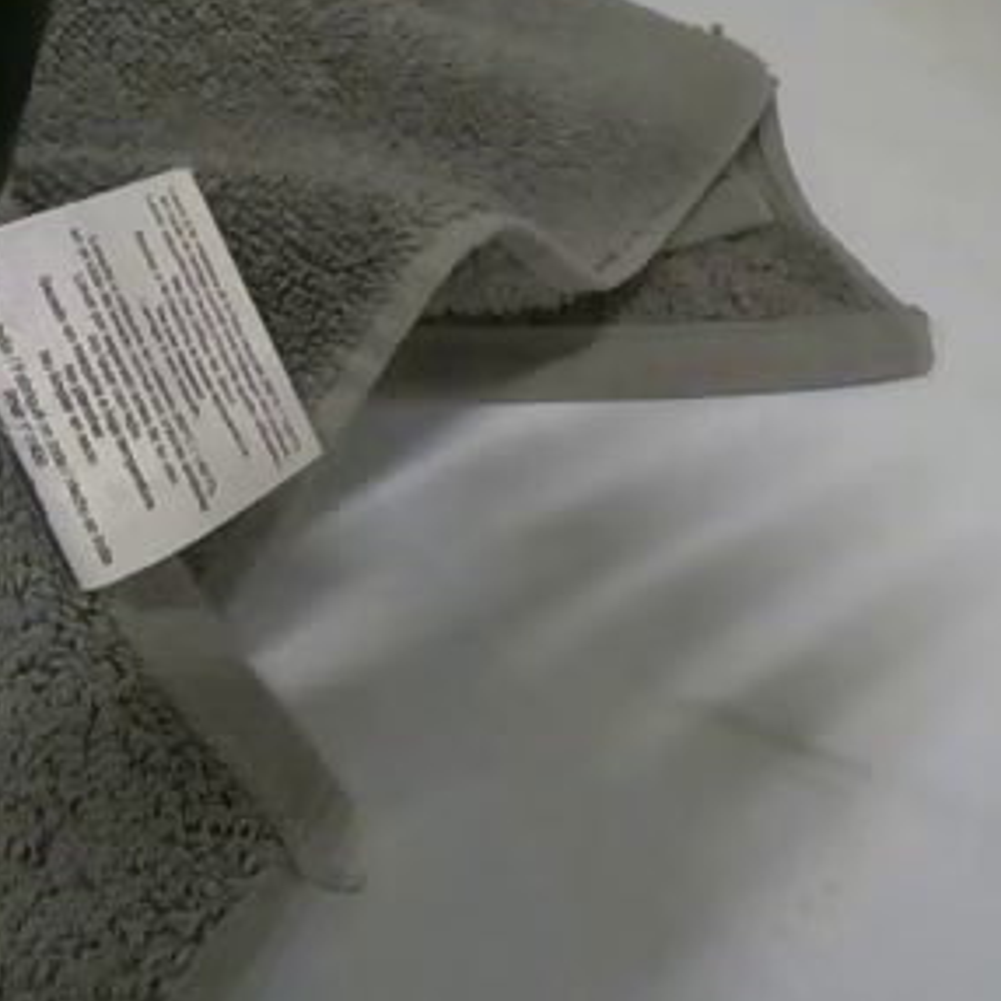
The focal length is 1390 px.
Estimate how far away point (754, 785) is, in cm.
25.1
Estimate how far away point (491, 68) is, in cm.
29.4
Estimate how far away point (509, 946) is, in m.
0.207
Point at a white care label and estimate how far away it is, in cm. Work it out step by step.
Location: (113, 334)
Edge pixels: (54, 212), (206, 531)
Apparent size = √((206 − 54)² + (531 − 212)²) = 353 px
Real size ≈ 4.5 cm
Distance from the camera = focal length × real size / apparent size = 1390 × 4.5 / 353 = 17.7 cm
